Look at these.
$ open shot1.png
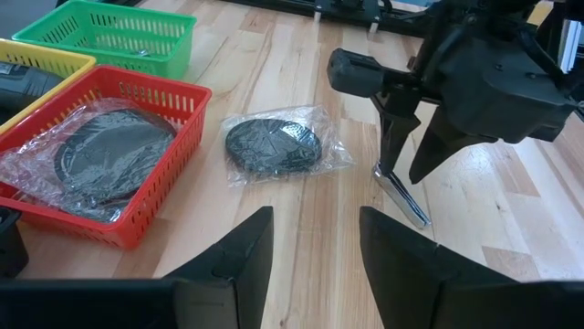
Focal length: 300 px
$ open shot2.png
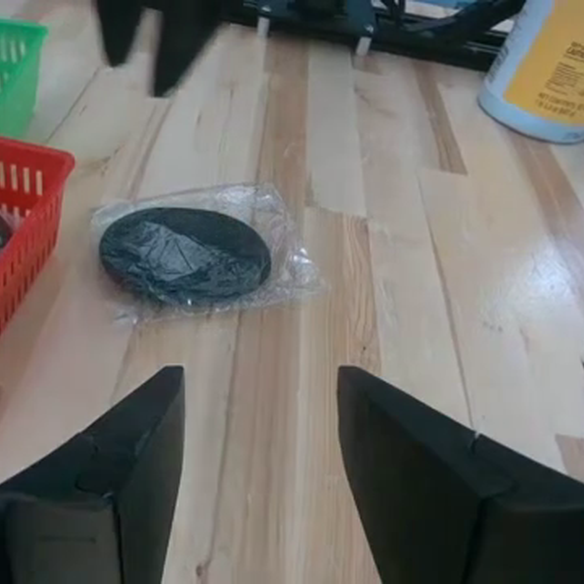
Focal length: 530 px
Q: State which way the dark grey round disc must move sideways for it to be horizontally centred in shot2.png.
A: Right.
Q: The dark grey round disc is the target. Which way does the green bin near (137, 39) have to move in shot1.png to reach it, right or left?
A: Right.
